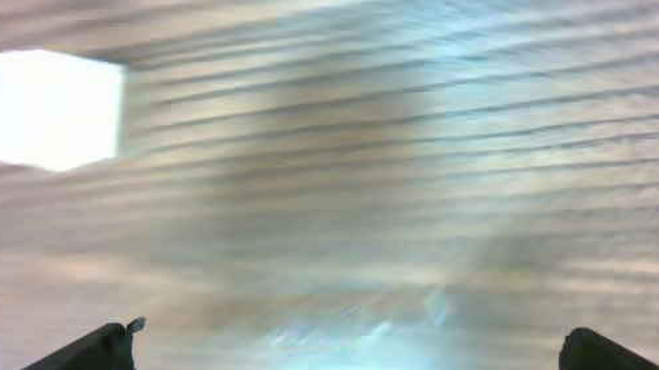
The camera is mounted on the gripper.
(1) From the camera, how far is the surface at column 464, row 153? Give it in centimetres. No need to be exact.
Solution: The surface at column 464, row 153 sits about 15 centimetres away.
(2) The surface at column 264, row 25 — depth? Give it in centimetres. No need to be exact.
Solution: About 15 centimetres.
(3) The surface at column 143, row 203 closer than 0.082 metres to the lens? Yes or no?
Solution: No.
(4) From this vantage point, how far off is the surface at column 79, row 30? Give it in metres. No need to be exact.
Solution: Somewhere near 0.16 metres.
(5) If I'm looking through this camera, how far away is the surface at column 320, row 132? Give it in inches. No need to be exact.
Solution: Its depth is about 6 inches.
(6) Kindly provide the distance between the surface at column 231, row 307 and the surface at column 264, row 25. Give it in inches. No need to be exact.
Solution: Around 4 inches.
